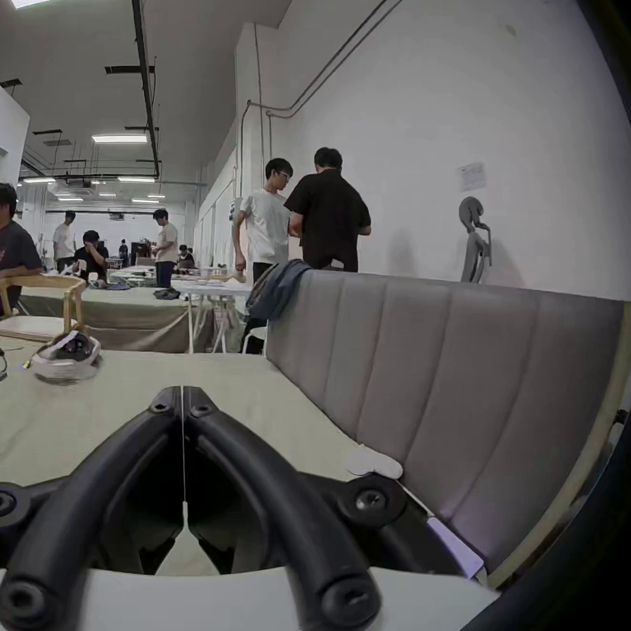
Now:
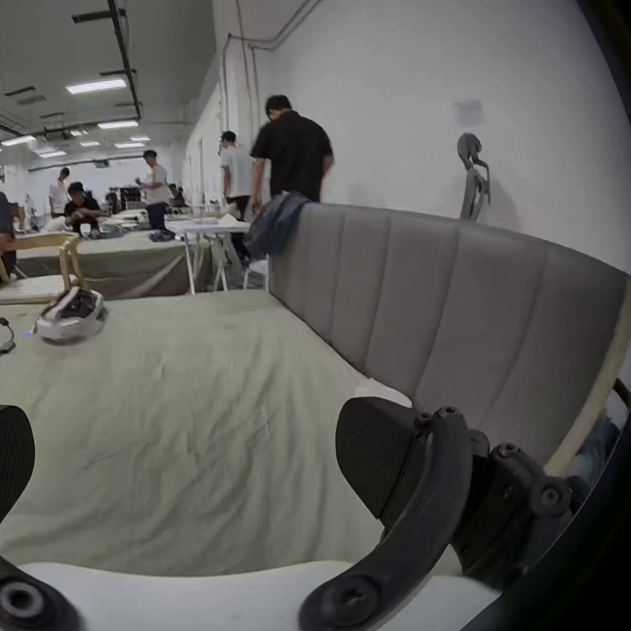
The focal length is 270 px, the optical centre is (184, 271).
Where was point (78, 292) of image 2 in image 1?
[76, 336]
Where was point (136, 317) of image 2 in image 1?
[130, 368]
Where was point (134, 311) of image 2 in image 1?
[129, 363]
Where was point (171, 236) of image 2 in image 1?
[176, 295]
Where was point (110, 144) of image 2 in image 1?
[126, 198]
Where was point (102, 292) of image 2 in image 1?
[100, 340]
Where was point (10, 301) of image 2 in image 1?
[9, 333]
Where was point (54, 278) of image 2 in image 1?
[55, 320]
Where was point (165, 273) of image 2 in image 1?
[166, 331]
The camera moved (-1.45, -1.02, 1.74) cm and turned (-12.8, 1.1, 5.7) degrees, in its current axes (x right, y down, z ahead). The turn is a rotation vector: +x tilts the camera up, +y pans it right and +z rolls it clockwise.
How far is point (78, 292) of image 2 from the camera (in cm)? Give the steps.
Same point in image 1: (76, 336)
Lens distortion: too large to triangulate
Depth ≈ 89.6 cm
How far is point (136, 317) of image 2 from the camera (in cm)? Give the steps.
Same point in image 1: (130, 368)
Lens distortion: small
Without the rotation = (130, 368) rotated by (12.8, -1.1, -5.7) degrees = (134, 309)
Disparity in y = 309 − 317 = -8 px, too small to triangulate
Depth ≈ 91.7 cm
